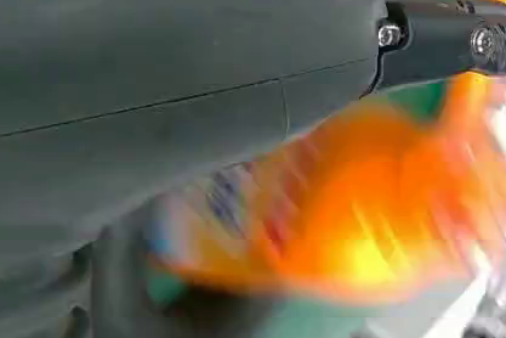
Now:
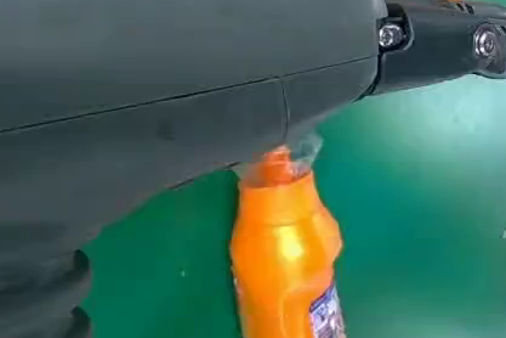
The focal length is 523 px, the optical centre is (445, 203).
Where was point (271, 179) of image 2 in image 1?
hidden
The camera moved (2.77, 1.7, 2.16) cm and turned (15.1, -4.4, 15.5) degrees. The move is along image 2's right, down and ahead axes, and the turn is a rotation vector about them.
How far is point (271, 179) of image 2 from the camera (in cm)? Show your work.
In image 1: hidden, so can't triangulate
Depth ≈ 34.1 cm
